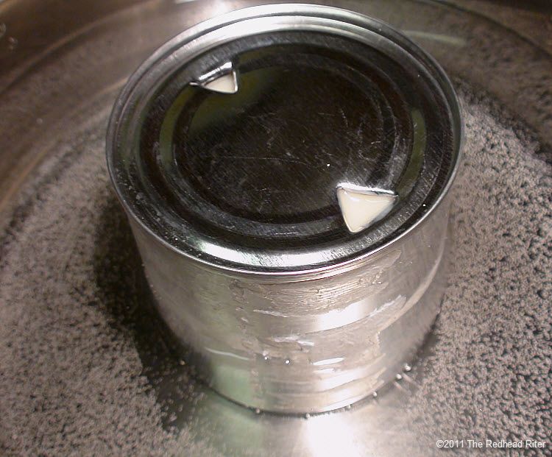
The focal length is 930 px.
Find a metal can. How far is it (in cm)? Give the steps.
Position in the image: (289, 198)
Endpoints: (266, 6), (316, 410)
Size in pixels = sqrt((316 - 266)^2 + (410 - 6)^2) = 407 px
Real size: about 8.9 cm
Distance from the camera = focal length * real size / size in pixels = 930 * 8.9 / 407 = 20.3 cm
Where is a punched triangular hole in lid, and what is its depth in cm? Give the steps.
Position in the image: (363, 205)
Endpoints: (339, 207), (394, 202)
Size in pixels = sqrt((394 - 339)^2 + (207 - 202)^2) = 55 px
Real size: about 1.2 cm
Distance from the camera = focal length * real size / size in pixels = 930 * 1.2 / 55 = 20.3 cm
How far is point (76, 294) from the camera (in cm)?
23.5
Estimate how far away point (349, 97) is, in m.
0.215
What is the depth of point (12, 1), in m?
0.267
